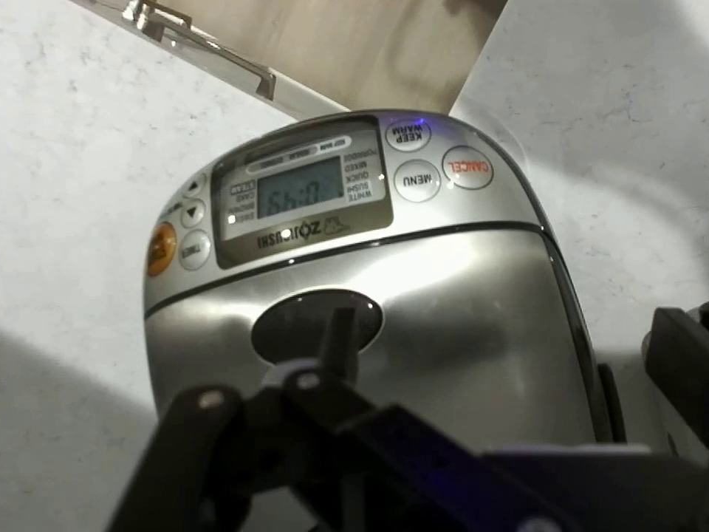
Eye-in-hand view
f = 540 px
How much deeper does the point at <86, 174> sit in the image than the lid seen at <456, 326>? In this image, the point at <86, 174> is behind the lid seen at <456, 326> by roughly 9.2 inches.
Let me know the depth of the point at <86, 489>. The point at <86, 489> has a depth from the camera of 21.2 inches.
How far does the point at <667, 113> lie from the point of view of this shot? The point at <667, 113> appears at a camera distance of 14.2 inches.
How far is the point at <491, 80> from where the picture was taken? Along the camera's viewing axis, the point at <491, 80> is 14.9 inches out.
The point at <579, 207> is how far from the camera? Along the camera's viewing axis, the point at <579, 207> is 15.2 inches out.
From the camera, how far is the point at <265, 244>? The point at <265, 244> sits 9.6 inches from the camera.
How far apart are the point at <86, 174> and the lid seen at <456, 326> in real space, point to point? A string stretched from the point at <86, 174> to the lid seen at <456, 326> would measure 14.2 inches.
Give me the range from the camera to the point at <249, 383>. The image puts the point at <249, 383> at a depth of 9.4 inches.
